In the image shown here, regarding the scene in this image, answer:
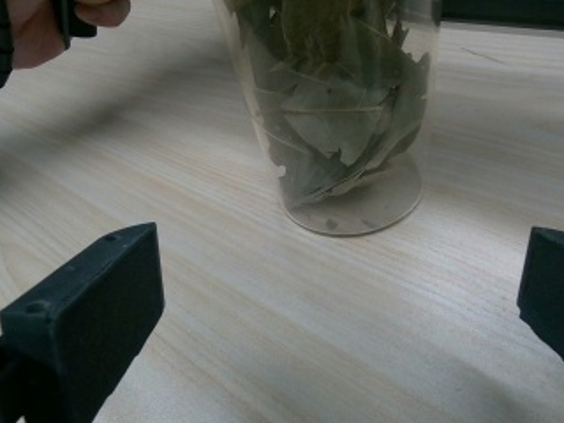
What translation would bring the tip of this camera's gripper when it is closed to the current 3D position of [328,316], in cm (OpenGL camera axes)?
(0.0, -2.9, -1.7)

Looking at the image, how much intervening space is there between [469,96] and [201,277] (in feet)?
0.523

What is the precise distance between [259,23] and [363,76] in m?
0.032

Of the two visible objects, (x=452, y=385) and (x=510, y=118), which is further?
(x=510, y=118)

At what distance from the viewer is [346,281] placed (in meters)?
0.136

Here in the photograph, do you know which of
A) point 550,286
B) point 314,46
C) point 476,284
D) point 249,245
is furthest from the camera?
point 249,245

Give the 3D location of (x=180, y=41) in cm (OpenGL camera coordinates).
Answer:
(-8.3, 14.1, -32.1)

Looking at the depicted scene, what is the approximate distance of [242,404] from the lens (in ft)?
0.379

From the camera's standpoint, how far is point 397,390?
10.8 cm

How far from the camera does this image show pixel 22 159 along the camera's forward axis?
0.243m

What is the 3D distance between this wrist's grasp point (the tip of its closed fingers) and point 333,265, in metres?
0.033

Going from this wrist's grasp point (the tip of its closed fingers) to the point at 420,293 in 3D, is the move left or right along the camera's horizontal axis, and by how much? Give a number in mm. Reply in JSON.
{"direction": "right", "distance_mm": 31}

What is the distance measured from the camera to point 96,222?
0.188 m

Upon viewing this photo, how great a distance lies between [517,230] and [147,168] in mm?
176

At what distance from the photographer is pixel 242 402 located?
0.380 ft

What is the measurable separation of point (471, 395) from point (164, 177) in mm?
164

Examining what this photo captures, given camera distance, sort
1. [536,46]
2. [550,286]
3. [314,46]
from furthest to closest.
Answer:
[536,46] → [314,46] → [550,286]

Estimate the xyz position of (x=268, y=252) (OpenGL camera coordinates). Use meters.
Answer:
(-0.005, -0.016, -0.152)

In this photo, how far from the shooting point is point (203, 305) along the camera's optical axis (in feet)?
0.467

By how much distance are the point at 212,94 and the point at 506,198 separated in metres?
0.183

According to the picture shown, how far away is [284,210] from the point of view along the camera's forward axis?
16.3 centimetres

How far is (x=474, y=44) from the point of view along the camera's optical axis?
0.732 feet

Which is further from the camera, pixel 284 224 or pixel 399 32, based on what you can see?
pixel 284 224

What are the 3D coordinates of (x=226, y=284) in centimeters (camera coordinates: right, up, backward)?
(-2.1, -2.8, -14.6)

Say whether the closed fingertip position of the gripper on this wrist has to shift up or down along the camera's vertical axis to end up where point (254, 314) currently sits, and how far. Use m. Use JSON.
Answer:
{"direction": "down", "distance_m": 0.030}

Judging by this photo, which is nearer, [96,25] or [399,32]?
[399,32]

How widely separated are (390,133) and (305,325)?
0.069 m
